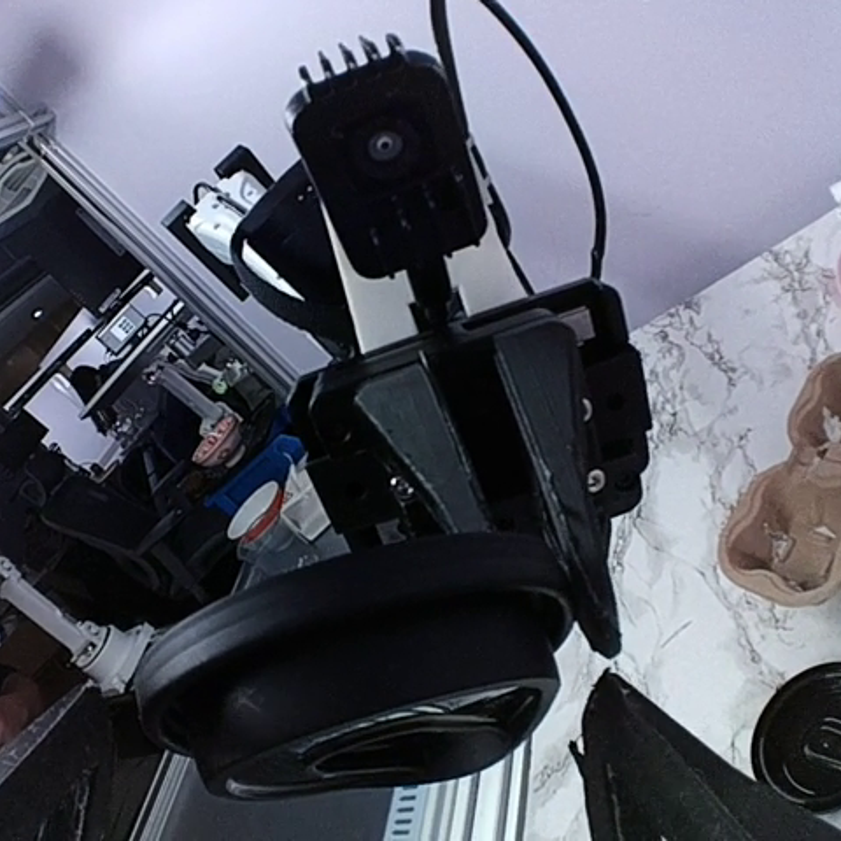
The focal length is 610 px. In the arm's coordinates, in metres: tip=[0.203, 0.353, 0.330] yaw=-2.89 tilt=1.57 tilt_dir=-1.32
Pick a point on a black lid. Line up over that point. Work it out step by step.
Black lid: at (822, 745)
Where the gripper would land: (349, 722)
Offset right in the picture ≈ 0.087 m
Offset up in the picture ≈ 0.063 m (measured parallel to the ground, though from here the point appears below the landing spot)
Picture right, in the arm's axes = (cos(yaw), sin(yaw)) = (cos(-2.89), sin(-2.89)) = (-0.969, -0.249)
Picture up, in the arm's axes = (-sin(yaw), cos(yaw)) = (0.249, -0.969)
Move = offset right × picture right + offset up × picture up = 0.087 × (-0.969, -0.249) + 0.063 × (0.249, -0.969) = (-0.069, -0.083) m
Target = tip + move = (0.203, 0.353) + (-0.069, -0.083) = (0.134, 0.270) m
Length of the move = √((-0.069)² + (-0.083)²) = 0.108 m
Lined up already (within 0.02 m)? 0.108 ≥ 0.02, so no
